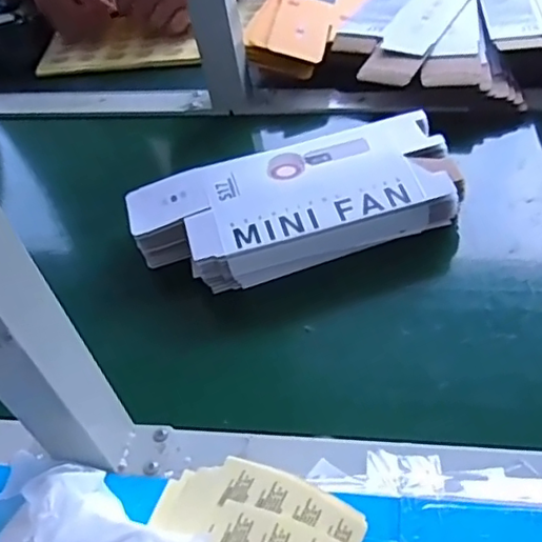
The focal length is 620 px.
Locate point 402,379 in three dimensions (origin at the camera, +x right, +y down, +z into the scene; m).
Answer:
(0.098, 0.081, 0.454)

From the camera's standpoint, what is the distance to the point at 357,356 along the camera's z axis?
47.6cm

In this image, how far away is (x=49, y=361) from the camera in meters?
0.347

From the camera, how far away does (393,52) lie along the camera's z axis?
2.241 ft

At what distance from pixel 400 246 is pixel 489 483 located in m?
0.226

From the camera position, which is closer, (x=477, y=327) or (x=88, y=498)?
(x=88, y=498)

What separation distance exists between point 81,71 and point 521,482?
0.720 meters

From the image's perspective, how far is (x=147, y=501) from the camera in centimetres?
39.8

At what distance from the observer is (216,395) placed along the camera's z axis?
0.470m

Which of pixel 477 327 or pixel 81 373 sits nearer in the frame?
pixel 81 373

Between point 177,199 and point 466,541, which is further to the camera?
point 177,199

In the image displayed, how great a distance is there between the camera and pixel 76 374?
1.227ft

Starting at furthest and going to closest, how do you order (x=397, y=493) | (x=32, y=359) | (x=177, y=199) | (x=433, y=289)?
(x=177, y=199), (x=433, y=289), (x=397, y=493), (x=32, y=359)

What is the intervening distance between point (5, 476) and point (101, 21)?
0.633 metres

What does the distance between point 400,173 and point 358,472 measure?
262 mm

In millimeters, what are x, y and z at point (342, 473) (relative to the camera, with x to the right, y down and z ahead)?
(47, 133, 398)

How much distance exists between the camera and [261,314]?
1.711 feet

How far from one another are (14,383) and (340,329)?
0.241 m

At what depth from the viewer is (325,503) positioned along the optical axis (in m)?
0.361

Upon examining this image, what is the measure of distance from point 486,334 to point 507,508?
0.148 meters

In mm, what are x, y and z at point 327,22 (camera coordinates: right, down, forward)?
(69, -291, 762)

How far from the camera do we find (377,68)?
67.2 centimetres

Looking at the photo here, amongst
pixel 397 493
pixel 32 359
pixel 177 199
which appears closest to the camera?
pixel 32 359
